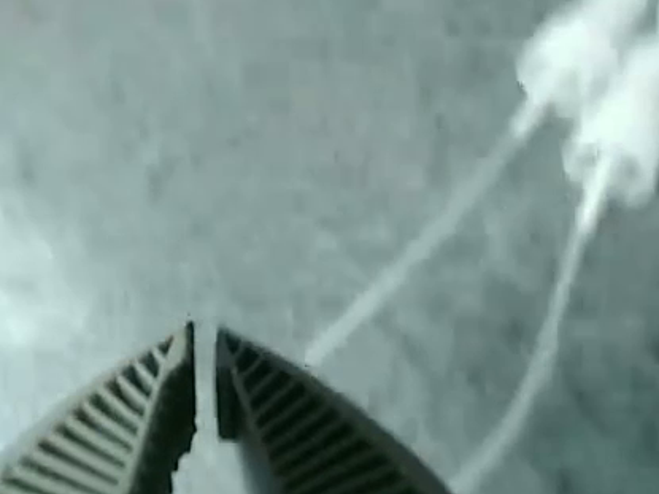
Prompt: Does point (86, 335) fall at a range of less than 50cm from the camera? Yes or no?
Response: yes

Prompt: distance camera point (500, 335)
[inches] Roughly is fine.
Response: 7in

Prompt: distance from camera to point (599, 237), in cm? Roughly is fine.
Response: 19cm

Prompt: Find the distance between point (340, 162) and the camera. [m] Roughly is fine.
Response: 0.22m

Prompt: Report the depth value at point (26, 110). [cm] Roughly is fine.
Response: 30cm

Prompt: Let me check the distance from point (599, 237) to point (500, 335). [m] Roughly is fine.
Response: 0.03m

